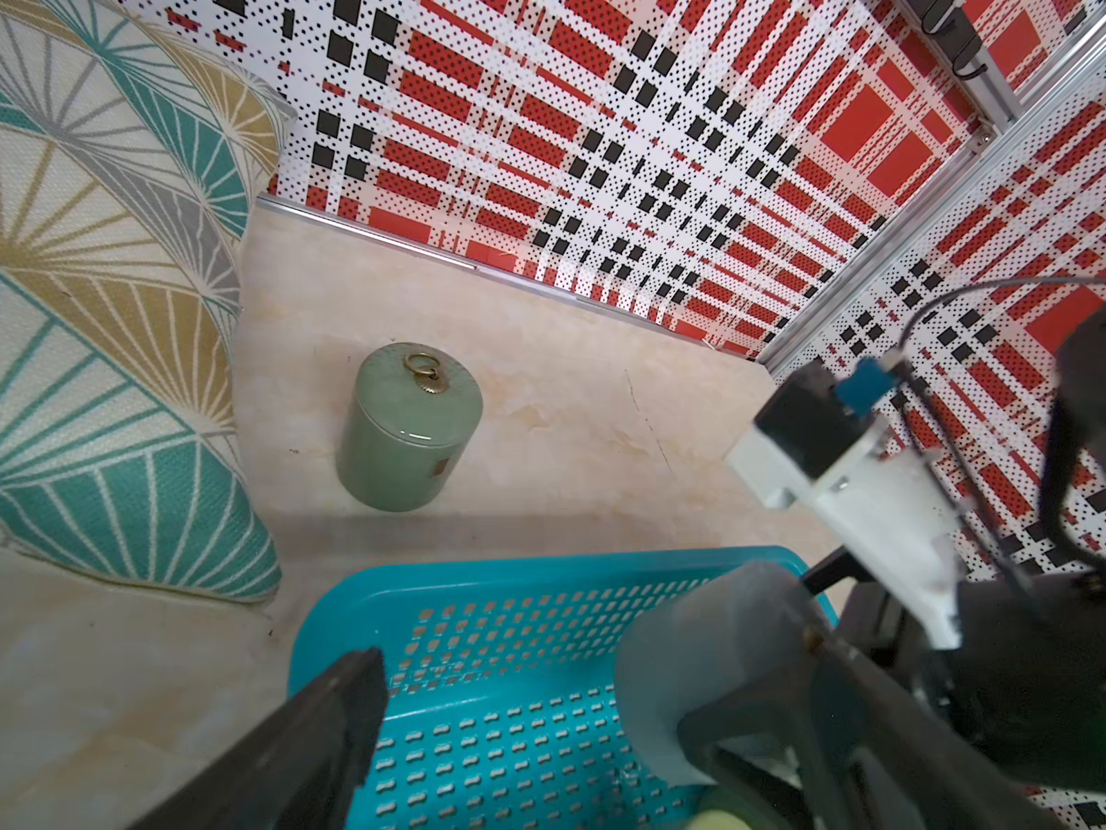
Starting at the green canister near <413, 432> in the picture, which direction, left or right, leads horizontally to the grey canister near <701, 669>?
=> right
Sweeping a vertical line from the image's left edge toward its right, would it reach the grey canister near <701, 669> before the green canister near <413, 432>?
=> no
